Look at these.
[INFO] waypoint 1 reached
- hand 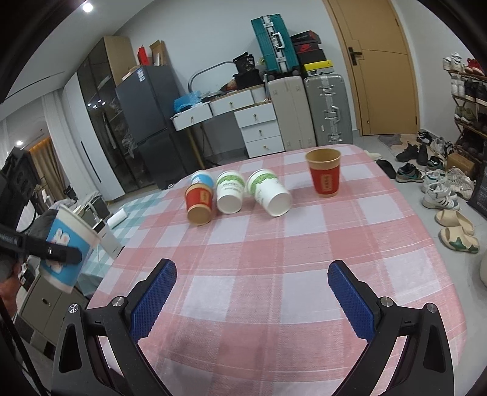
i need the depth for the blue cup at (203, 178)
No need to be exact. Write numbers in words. Forty-nine centimetres.
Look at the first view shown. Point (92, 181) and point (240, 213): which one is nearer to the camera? Point (240, 213).
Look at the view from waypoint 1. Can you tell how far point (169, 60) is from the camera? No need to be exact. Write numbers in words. One hundred sixty-five centimetres.
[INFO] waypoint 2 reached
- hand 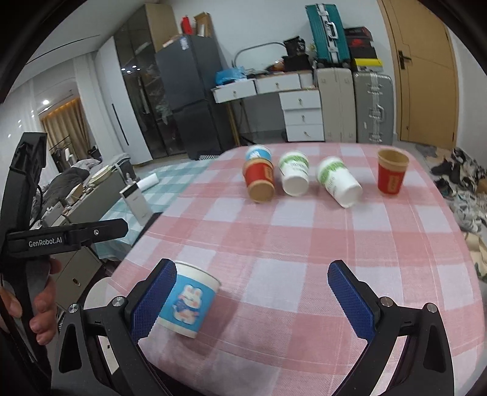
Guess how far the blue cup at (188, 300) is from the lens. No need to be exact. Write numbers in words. Nineteen centimetres.
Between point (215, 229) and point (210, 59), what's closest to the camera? Point (215, 229).
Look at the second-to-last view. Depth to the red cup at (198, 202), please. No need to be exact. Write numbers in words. Forty centimetres.
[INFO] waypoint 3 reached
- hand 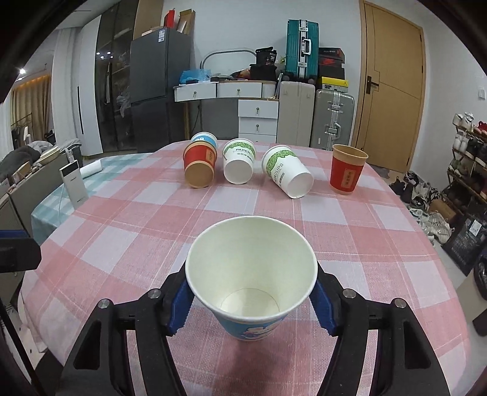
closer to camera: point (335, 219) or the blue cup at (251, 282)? The blue cup at (251, 282).
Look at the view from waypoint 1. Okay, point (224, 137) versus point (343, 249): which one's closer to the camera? Point (343, 249).
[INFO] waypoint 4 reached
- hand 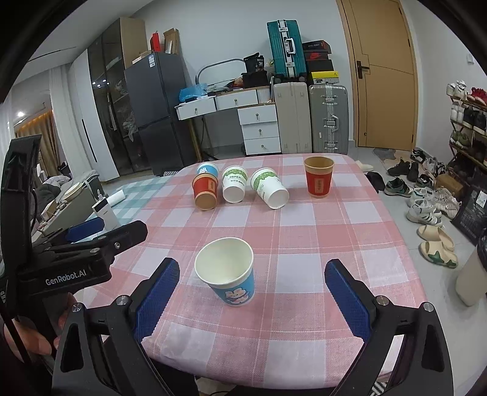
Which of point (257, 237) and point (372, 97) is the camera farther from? Point (372, 97).
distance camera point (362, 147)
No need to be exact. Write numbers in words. Two hundred seven centimetres.
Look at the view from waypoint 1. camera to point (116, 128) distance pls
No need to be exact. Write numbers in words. One hundred ninety-one centimetres.
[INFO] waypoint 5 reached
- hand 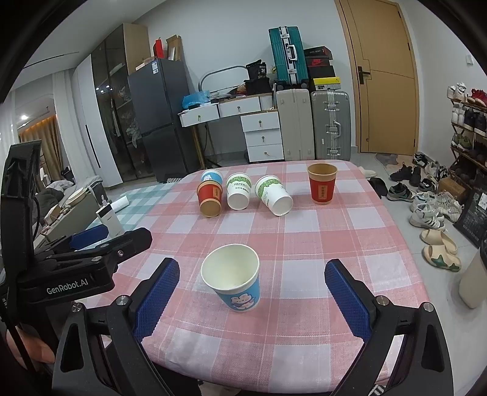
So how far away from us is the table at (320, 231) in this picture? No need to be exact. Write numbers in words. Thirty-five centimetres.
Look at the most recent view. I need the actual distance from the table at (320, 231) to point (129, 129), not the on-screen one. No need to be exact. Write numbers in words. Two hundred seventy-three centimetres.
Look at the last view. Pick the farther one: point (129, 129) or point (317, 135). Point (129, 129).
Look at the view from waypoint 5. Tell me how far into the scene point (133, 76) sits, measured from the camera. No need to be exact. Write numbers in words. One hundred forty-five centimetres.
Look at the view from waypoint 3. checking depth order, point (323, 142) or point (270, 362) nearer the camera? Point (270, 362).
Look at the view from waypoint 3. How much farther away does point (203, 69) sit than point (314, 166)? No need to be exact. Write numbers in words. One hundred twenty-five centimetres.
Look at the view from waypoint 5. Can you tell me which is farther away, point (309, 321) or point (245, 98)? Point (245, 98).
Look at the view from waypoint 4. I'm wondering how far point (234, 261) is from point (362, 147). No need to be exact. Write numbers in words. Two hundred fifty-three centimetres.
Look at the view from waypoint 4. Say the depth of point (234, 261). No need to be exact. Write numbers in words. Twenty-four centimetres.
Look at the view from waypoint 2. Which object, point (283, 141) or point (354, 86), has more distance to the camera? Point (283, 141).
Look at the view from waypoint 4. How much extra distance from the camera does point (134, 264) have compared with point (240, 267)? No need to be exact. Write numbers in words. Ten centimetres.
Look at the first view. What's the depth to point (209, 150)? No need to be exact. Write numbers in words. Two hundred thirty centimetres.
